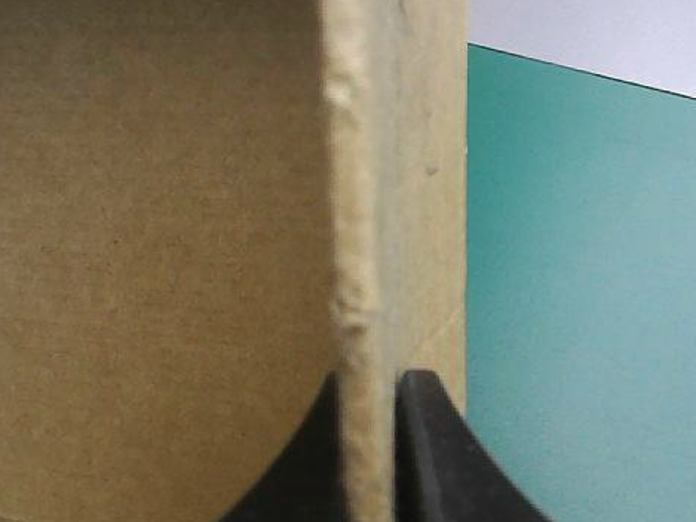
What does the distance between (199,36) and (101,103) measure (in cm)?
3.1

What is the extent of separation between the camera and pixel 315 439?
0.095 metres

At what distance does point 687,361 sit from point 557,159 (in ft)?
0.565

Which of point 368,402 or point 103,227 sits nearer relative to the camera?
point 368,402

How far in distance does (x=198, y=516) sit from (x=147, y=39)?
0.404 ft

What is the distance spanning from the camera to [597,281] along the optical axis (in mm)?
490

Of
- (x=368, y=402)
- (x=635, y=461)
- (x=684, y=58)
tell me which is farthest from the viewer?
(x=684, y=58)

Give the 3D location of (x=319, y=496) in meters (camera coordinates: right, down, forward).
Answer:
(-0.003, 0.026, 0.082)

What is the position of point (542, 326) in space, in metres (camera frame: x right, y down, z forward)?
(0.129, 0.044, 0.484)

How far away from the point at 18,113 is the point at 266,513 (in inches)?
5.83

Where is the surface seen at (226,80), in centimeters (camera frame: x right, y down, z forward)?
(-2.9, -4.2, 17.2)

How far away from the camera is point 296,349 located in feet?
0.598

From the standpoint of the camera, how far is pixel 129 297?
0.625 feet

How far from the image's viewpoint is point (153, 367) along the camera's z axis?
0.630 feet

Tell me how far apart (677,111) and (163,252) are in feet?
1.535

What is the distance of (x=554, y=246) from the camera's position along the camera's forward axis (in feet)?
1.666

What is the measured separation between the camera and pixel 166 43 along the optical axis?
0.175 m

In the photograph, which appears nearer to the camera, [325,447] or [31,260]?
[325,447]

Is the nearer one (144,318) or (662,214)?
(144,318)

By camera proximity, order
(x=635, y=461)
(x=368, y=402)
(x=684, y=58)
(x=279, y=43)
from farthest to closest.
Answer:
(x=684, y=58), (x=635, y=461), (x=279, y=43), (x=368, y=402)

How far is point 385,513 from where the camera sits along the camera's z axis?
91 millimetres

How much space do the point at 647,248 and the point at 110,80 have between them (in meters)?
0.408

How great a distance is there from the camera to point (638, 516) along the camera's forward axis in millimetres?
419
